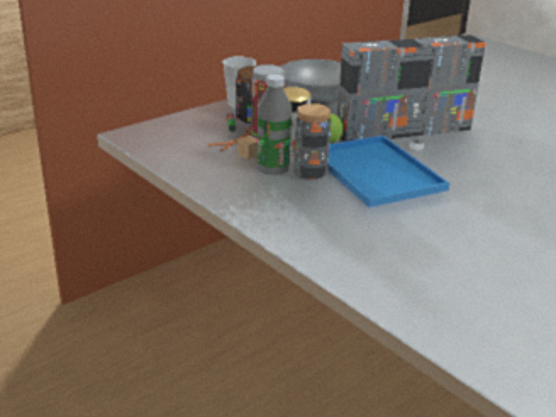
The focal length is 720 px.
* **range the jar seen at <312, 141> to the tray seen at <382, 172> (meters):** 0.16
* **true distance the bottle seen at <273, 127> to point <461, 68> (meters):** 0.45
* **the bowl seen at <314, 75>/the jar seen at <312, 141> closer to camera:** jar
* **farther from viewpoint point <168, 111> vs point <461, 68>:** point <168, 111>
